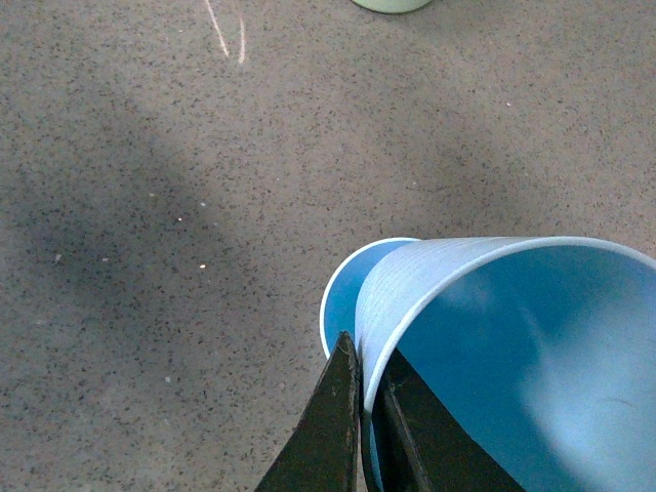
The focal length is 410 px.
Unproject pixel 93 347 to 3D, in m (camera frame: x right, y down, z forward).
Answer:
(-0.133, 0.055, 0.230)

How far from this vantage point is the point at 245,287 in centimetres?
24.9

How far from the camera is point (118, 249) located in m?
0.25

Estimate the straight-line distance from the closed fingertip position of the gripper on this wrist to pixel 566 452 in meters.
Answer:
0.07

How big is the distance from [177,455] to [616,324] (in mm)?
214

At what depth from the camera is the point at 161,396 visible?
0.23 m

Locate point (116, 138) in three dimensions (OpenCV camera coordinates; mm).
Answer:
(-141, -75, 269)

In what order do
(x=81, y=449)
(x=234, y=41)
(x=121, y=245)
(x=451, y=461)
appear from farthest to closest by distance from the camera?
(x=234, y=41) > (x=121, y=245) > (x=81, y=449) > (x=451, y=461)

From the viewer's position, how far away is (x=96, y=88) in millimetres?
279

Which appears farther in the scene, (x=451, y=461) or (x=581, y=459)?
(x=581, y=459)

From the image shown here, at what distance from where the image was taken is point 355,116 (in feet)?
0.97

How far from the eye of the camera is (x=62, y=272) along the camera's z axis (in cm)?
24.0

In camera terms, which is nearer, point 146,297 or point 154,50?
point 146,297

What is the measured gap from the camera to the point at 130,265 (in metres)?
0.25

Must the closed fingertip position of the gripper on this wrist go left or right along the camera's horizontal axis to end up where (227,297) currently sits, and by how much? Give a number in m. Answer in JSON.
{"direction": "left", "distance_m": 0.069}

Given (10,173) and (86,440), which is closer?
(86,440)

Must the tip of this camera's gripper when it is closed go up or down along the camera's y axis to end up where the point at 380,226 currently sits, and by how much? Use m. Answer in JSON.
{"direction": "up", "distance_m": 0.039}

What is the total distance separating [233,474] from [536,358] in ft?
0.56

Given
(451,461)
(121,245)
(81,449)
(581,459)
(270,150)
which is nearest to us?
(451,461)

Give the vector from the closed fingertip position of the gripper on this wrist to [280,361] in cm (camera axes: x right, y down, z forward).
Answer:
(-3.6, 4.2, 13.8)

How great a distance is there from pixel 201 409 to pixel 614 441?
0.635 ft

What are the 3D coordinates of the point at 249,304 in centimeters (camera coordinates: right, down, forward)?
(-4.7, 3.3, 24.6)

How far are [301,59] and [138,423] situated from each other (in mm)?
266

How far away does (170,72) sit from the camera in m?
0.29

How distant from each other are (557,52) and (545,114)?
0.07m

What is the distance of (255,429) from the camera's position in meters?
0.23

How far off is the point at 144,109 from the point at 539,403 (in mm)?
285
